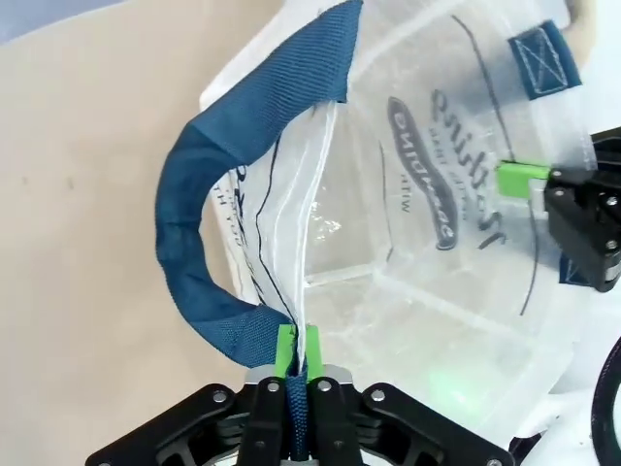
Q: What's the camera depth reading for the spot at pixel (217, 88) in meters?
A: 0.335 meters
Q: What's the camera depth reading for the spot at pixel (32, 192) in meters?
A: 0.286 meters
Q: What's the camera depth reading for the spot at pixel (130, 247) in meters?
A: 0.344 meters
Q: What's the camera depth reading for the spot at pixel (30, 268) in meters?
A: 0.296 meters
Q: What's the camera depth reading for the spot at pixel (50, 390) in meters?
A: 0.318 meters
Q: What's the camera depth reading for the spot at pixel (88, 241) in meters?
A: 0.323 meters
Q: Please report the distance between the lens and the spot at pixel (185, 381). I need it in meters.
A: 0.391 meters
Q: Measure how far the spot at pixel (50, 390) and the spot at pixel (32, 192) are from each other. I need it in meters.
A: 0.238 meters
